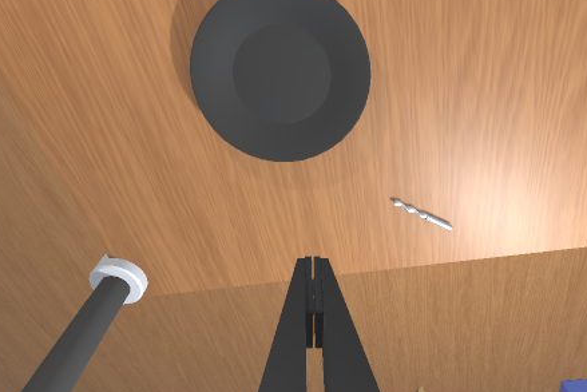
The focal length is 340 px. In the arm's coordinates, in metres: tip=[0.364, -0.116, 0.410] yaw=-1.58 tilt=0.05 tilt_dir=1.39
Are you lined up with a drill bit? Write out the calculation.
Drill bit: at (424, 215)
Spot straight below the gripper: (317, 74)
Offset right in the image: about 0.157 m
Offset up in the image: about -0.201 m
Image right, in the arm's axes = (cos(yaw), sin(yaw)) = (cos(-1.58), sin(-1.58)) = (-0.009, -1.000)
Image up, in the arm's axes = (-sin(yaw), cos(yaw)) = (1.000, -0.009)
Move = offset right * image right + offset up * image up = 0.157 * (-0.009, -1.000) + (-0.201) * (1.000, -0.009) = (-0.202, -0.155) m
Target = tip + move = (0.364, -0.116) + (-0.202, -0.155) = (0.162, -0.271) m
Distance to move = sqrt((-0.202)^2 + (-0.155)^2) = 0.255 m
Lined up (within 0.02 m)? 0.255 >= 0.02, so no
